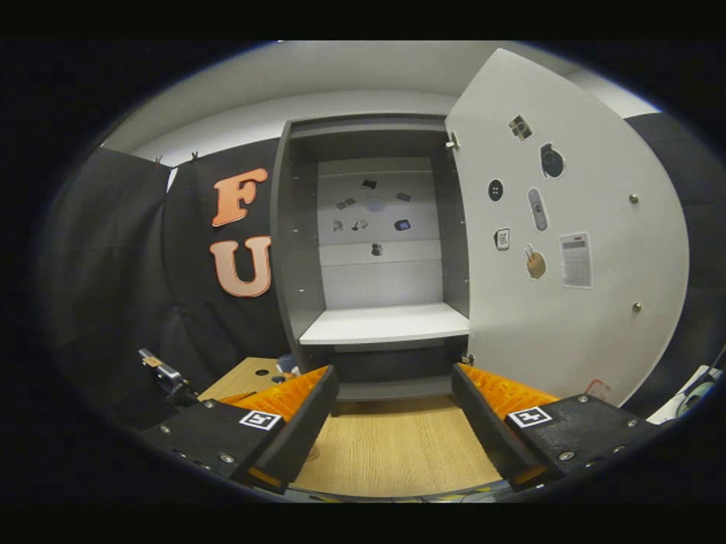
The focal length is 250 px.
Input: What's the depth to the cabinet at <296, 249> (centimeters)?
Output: roughly 53.1 centimeters
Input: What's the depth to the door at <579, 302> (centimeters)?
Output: roughly 13.8 centimeters
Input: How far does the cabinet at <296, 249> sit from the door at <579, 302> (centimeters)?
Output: roughly 52.2 centimeters
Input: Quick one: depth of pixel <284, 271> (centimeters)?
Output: roughly 46.1 centimeters
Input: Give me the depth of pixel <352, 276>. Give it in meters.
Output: roughly 0.748 meters
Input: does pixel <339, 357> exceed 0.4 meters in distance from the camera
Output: yes
